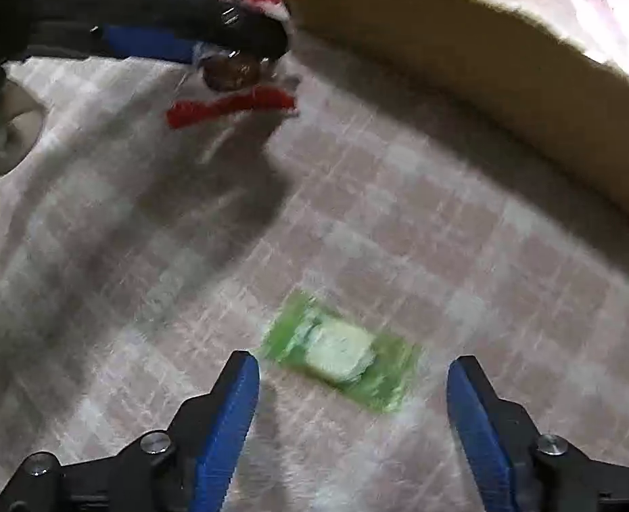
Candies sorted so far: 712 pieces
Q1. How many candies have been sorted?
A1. So far, 712 pieces have been sorted.

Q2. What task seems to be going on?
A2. Picking up wrapped candies.

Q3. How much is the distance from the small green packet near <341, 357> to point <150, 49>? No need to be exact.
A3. Looks like 160 millimetres.

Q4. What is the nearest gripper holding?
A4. Nothing, it's empty.

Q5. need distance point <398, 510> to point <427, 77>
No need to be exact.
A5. Around 158 millimetres.

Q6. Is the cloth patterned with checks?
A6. Yes, it is.

